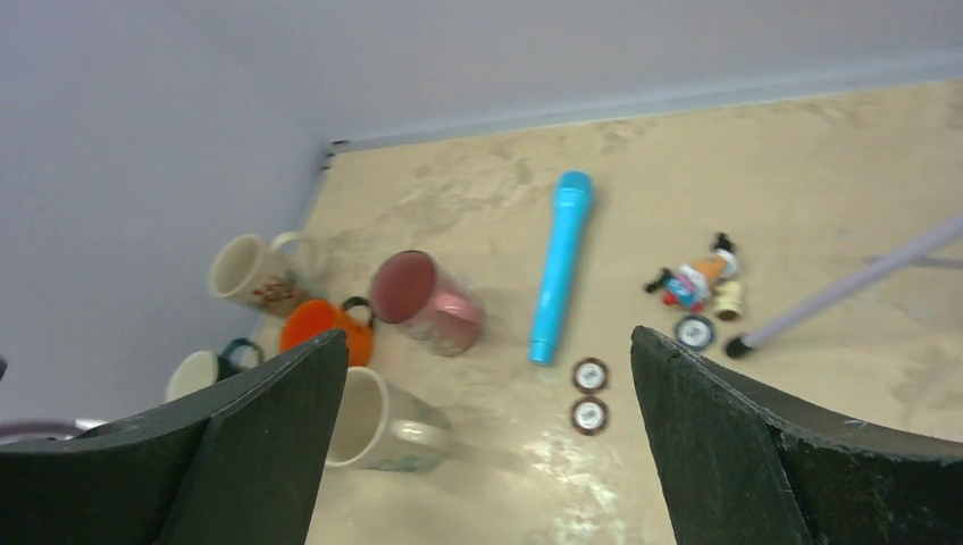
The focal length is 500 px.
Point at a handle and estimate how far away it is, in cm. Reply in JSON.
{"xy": [409, 430], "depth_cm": 43.9}
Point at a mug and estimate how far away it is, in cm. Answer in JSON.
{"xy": [419, 300], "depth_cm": 51.8}
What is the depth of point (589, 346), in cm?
53.3
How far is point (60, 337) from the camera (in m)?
0.607
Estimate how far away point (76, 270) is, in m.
0.619
